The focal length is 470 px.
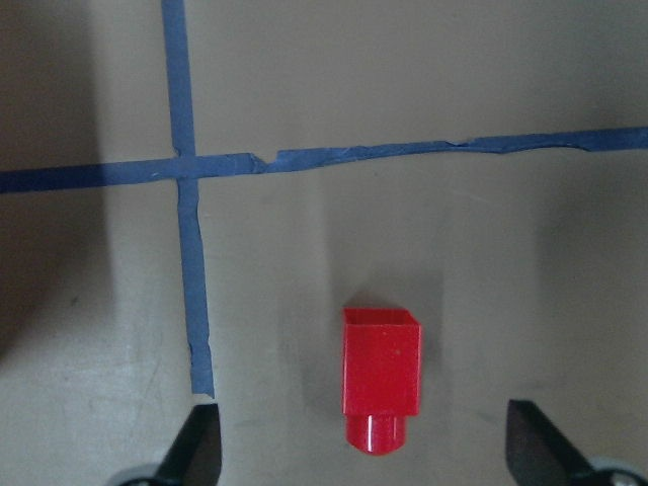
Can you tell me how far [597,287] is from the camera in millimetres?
216

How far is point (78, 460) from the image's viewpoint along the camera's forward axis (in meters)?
0.218

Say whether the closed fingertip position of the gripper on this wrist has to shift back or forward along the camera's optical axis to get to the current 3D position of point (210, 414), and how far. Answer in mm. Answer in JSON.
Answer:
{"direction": "back", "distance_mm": 23}

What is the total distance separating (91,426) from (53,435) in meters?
0.019

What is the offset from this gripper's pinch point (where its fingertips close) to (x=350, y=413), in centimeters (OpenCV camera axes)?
(-0.3, 0.9, 2.7)

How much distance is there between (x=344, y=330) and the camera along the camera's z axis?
0.187 meters

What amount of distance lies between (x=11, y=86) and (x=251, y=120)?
0.356ft

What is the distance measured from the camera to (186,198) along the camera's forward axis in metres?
0.212

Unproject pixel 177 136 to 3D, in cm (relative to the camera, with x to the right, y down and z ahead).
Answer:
(-6.9, -4.7, 21.0)

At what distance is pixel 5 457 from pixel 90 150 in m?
0.149

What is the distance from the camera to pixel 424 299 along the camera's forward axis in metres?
0.216

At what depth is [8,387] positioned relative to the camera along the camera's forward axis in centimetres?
21.6

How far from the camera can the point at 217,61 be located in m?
0.209

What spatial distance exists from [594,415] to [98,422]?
0.233m

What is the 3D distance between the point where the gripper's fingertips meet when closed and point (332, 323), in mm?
61

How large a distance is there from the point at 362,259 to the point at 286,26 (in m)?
0.110

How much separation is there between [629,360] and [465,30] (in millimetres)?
171

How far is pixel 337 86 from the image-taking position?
0.689ft

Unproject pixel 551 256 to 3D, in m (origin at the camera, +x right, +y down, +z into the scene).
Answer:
(0.102, 0.008, 0.215)

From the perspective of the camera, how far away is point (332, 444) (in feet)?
0.719

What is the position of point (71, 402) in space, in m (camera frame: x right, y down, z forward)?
(-0.120, 0.076, 0.216)

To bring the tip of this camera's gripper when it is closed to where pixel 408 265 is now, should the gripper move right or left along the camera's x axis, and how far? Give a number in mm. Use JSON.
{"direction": "right", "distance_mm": 25}
